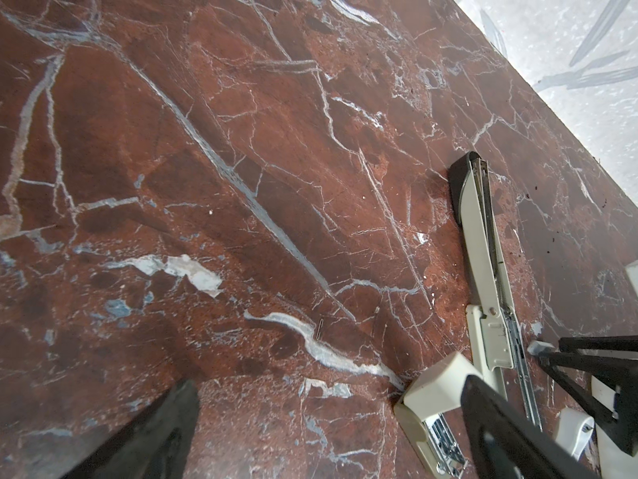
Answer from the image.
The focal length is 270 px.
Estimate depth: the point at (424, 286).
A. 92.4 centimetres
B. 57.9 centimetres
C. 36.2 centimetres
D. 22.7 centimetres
D
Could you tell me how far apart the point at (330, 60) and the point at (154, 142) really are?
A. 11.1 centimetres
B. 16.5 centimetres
B
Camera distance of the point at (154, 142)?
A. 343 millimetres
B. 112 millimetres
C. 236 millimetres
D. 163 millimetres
D
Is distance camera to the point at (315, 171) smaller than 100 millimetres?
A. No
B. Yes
A
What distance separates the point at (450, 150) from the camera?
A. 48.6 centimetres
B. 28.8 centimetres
B
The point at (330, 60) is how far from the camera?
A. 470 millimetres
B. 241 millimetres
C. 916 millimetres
B
